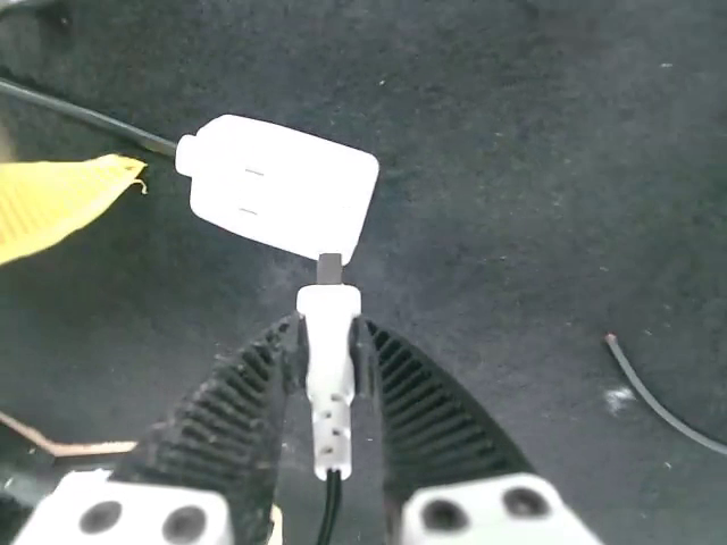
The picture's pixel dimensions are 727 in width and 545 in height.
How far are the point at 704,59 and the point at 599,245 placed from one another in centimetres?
5.7

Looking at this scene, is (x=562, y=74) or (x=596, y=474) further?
(x=596, y=474)

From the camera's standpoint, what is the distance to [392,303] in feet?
0.58

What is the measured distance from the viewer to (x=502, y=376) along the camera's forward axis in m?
0.19

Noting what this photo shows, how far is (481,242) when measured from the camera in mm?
165

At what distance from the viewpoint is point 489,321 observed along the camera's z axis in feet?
0.59

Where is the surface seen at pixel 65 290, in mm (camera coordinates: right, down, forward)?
(-105, 9, 186)

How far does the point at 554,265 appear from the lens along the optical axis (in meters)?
0.17

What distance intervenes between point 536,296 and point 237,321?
10.5 centimetres

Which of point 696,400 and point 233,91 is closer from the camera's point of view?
point 233,91

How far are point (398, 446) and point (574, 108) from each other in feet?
0.35

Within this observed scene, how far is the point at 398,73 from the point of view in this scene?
141 millimetres

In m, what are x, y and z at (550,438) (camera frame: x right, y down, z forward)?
(0.076, 0.068, 0.204)

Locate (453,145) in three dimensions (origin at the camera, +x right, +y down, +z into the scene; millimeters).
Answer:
(28, -35, 150)

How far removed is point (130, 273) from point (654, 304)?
0.584ft

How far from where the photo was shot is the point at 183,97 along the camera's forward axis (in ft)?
0.49

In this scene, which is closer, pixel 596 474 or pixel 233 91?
pixel 233 91

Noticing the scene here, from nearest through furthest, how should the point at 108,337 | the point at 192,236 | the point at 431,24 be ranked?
the point at 431,24 → the point at 192,236 → the point at 108,337

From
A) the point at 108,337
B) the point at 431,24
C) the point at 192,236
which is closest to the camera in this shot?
the point at 431,24

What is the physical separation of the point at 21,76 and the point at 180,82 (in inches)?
1.86

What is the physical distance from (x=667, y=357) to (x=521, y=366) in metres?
0.05

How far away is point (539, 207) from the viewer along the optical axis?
0.16 metres

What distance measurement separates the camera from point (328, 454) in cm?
12.3
